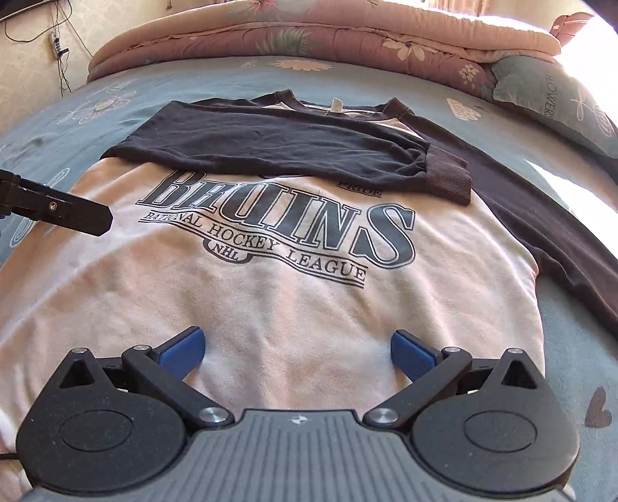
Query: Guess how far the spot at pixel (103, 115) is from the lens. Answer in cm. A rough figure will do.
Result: 41 cm
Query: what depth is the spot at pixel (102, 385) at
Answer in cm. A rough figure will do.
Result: 6 cm
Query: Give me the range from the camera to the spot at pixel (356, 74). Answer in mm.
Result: 534 mm
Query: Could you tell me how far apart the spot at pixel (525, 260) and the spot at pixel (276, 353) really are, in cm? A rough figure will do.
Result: 19 cm
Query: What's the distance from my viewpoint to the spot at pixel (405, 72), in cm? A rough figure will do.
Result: 61 cm
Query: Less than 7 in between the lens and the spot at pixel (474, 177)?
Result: No
